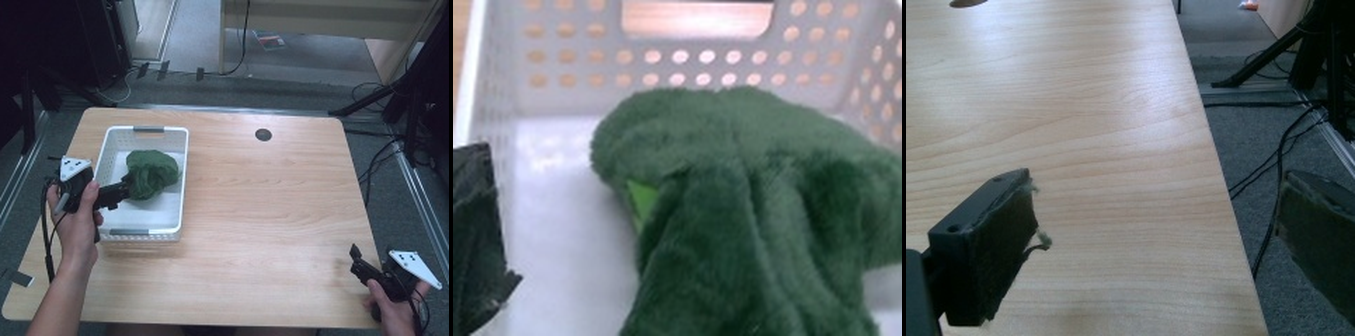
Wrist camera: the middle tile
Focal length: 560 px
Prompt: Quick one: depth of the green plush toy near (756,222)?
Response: roughly 195 millimetres

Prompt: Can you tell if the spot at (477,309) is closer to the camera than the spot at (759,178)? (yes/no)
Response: yes

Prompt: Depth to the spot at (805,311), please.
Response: roughly 180 millimetres

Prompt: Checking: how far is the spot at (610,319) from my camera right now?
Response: roughly 236 millimetres

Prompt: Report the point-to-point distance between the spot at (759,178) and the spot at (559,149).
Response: roughly 129 millimetres

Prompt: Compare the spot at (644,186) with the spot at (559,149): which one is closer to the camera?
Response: the spot at (644,186)

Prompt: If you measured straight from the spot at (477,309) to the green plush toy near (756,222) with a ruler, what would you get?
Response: roughly 124 millimetres

